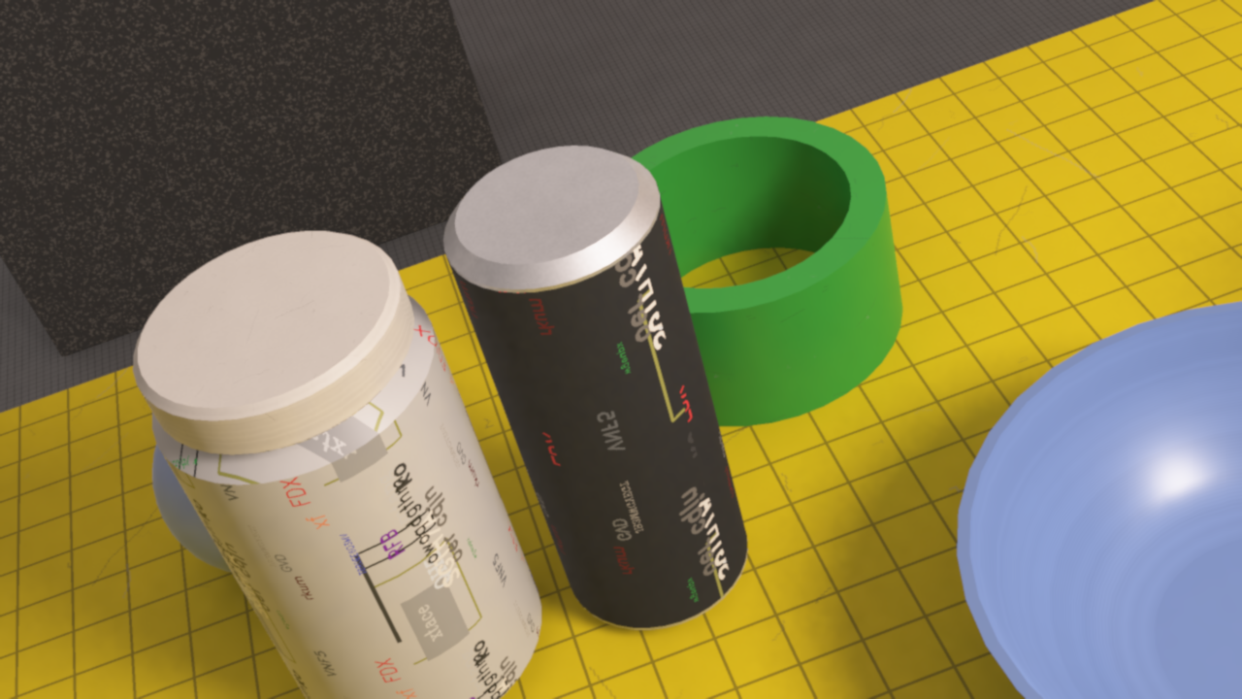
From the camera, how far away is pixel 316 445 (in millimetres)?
370

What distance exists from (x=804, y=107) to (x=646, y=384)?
4.905 feet

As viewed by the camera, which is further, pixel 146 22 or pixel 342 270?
pixel 146 22

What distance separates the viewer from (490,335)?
15.25 inches

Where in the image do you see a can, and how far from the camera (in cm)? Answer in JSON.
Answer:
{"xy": [602, 381], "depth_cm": 38.8}

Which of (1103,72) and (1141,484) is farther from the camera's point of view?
(1103,72)

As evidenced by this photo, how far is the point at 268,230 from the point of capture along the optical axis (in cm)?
177.7

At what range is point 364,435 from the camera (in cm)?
37.2

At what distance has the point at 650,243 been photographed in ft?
1.237

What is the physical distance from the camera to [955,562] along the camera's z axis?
0.449 metres

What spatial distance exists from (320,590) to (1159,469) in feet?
0.735

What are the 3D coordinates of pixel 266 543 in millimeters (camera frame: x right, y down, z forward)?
(-84, 46, 385)

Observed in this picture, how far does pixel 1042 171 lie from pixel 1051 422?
16.2 centimetres

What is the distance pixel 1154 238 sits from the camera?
20.79 inches

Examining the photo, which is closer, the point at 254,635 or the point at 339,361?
the point at 339,361

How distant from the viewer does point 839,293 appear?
48.3cm

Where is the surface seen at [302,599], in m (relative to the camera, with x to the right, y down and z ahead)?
(-0.078, 0.061, 0.399)

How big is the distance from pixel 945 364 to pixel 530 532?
139 millimetres
